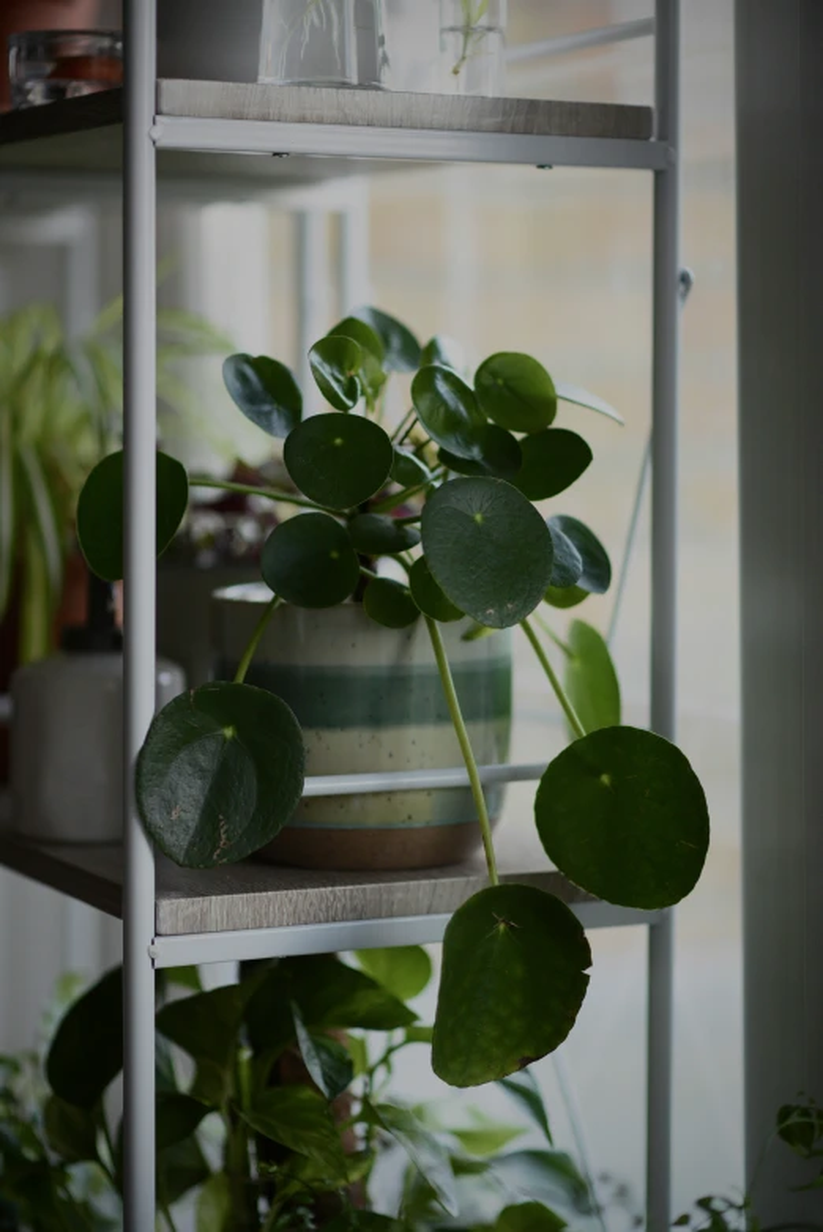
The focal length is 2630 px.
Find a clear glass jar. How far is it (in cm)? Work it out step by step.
Location: (63, 65)
Edge pixels: (8, 73), (122, 54)
Size in pixels = sqrt((122 - 8)**2 + (73 - 54)**2) = 116 px
Physical size ~ 6.0 cm
Distance = focal length * physical size / size in pixels = 2630 * 6.0 / 116 = 136.0 cm
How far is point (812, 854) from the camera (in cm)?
135.3
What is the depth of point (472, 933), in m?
1.186
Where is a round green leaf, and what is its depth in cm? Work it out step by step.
Location: (506, 983)
Edge pixels: (465, 1086), (543, 892)
Size in pixels = sqrt((543 - 465)**2 + (1086 - 892)**2) = 209 px
Physical size ~ 9.4 cm
Distance = focal length * physical size / size in pixels = 2630 * 9.4 / 209 = 118.3 cm
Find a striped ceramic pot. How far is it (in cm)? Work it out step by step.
Location: (374, 725)
Edge pixels: (260, 586), (469, 854)
Size in pixels = sqrt((469 - 260)**2 + (854 - 586)**2) = 340 px
Physical size ~ 16.4 cm
Distance = focal length * physical size / size in pixels = 2630 * 16.4 / 340 = 126.9 cm
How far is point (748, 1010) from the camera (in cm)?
139.2
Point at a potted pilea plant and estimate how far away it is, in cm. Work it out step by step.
Location: (445, 574)
Edge pixels: (319, 347), (558, 1040)
Size in pixels = sqrt((558 - 319)**2 + (1040 - 347)**2) = 733 px
Physical size ~ 33.4 cm
Distance = focal length * physical size / size in pixels = 2630 * 33.4 / 733 = 119.8 cm
